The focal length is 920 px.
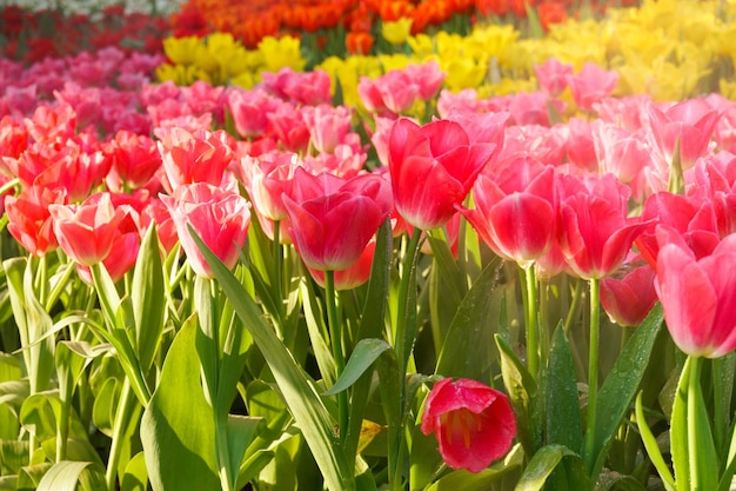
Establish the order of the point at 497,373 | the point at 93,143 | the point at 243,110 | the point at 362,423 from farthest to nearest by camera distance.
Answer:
the point at 243,110 > the point at 93,143 > the point at 497,373 > the point at 362,423

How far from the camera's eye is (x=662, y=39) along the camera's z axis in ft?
7.30

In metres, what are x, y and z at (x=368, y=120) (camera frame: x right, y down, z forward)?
(0.00, -0.33, 2.47)

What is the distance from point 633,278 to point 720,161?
0.42 ft

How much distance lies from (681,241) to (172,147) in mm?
600

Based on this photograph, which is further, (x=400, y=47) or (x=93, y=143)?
(x=400, y=47)

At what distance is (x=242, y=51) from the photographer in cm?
354

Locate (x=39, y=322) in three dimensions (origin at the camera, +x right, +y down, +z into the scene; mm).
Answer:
(-389, 91, 1096)

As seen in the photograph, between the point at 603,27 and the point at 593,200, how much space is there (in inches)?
91.3

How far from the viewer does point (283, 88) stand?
8.31 ft

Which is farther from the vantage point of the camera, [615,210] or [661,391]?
[661,391]

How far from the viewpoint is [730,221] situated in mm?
718

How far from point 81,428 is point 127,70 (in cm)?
264

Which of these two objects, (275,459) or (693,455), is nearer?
(693,455)

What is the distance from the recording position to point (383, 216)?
0.76 metres

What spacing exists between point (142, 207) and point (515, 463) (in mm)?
561

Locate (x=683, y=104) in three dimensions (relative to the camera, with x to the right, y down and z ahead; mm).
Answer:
(383, -171, 1121)

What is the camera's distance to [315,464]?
3.30 ft

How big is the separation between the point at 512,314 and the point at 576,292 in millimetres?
89

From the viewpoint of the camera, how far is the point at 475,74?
2643mm

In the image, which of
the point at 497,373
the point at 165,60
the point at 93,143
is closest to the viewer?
the point at 497,373

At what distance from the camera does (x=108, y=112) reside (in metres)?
2.24

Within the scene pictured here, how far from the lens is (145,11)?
6.70m
